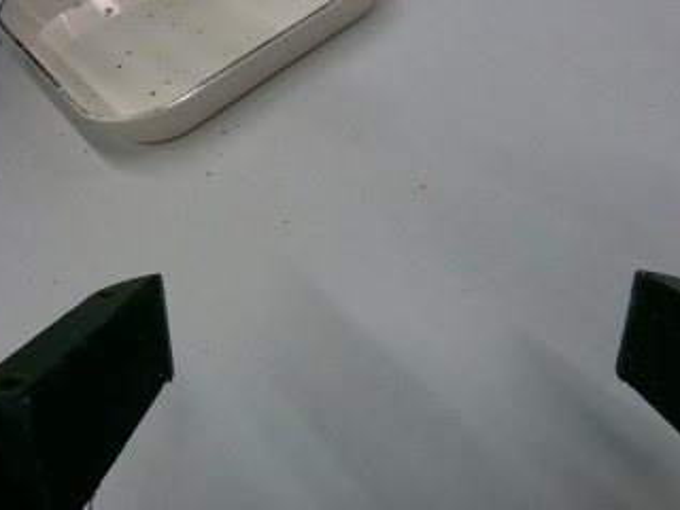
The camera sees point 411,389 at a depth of 12 centimeters.
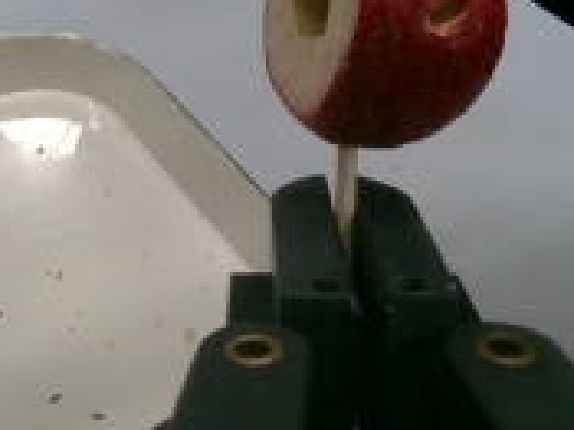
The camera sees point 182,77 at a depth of 27 centimeters.
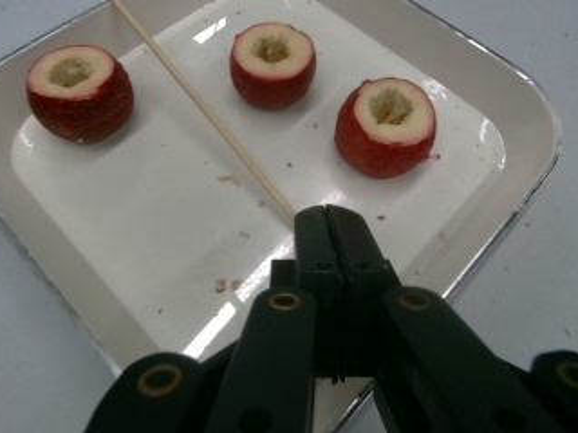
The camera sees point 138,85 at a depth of 14 centimeters.
